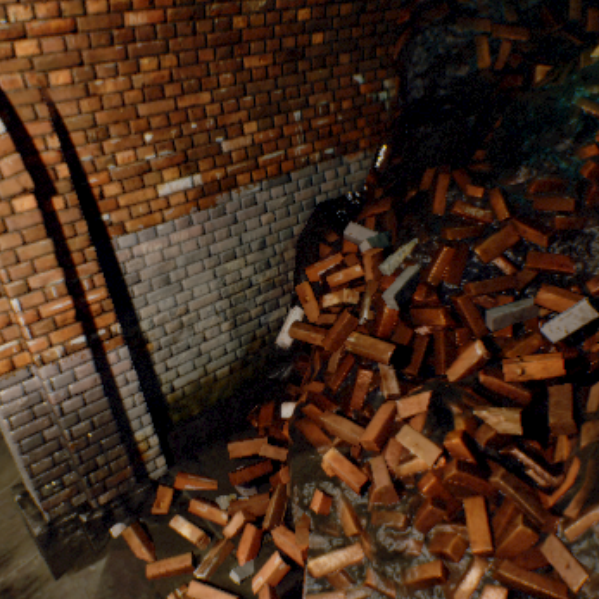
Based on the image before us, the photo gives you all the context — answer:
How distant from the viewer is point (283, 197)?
4.80 meters

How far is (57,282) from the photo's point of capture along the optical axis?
11.2 feet

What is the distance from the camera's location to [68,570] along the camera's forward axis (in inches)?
145

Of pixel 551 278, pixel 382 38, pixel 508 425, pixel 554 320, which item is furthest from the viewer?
pixel 382 38

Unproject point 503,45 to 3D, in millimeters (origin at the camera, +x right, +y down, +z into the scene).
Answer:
(1747, -2197, 5071)

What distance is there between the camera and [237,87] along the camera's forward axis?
14.1 feet

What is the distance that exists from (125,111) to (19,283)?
139 centimetres

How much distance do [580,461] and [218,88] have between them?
134 inches

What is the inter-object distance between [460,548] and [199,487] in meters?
2.04

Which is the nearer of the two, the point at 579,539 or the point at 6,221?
the point at 579,539

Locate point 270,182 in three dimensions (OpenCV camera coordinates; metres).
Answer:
(-0.27, -0.98, 4.68)

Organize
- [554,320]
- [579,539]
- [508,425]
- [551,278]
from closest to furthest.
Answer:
[579,539], [508,425], [554,320], [551,278]

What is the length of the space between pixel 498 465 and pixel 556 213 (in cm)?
164

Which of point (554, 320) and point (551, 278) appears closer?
point (554, 320)

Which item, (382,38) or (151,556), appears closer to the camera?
(151,556)

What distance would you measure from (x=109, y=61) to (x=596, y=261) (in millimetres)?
3314

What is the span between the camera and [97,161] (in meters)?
3.71

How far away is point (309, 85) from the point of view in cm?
476

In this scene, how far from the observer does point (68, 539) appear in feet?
12.0

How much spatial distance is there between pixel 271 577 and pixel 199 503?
0.83 metres

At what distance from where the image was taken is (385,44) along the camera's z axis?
5.22m

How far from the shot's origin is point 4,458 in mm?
5431

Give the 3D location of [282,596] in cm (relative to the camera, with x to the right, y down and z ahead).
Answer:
(-12, 183, 331)
